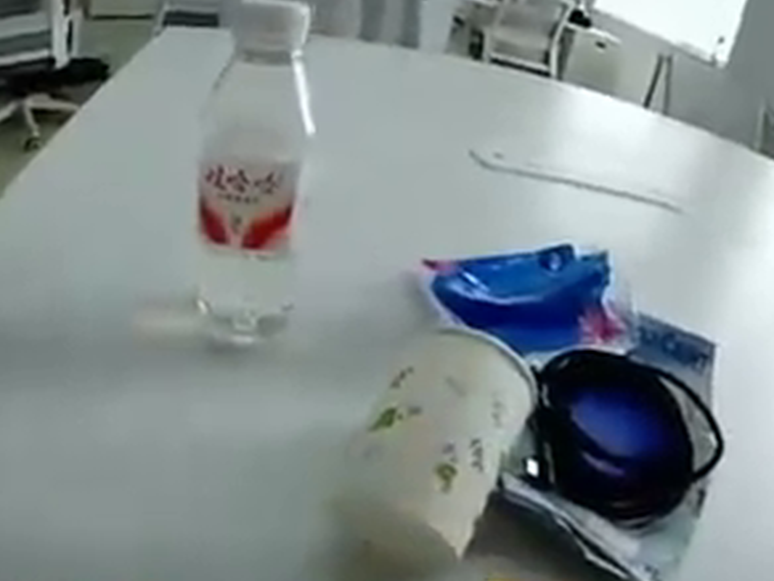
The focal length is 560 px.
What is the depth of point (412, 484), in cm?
18.4
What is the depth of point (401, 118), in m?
0.63
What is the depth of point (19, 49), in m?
1.85
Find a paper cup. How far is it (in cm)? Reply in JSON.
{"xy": [428, 454], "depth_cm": 18.9}
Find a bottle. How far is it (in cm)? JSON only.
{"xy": [255, 128], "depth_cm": 21.7}
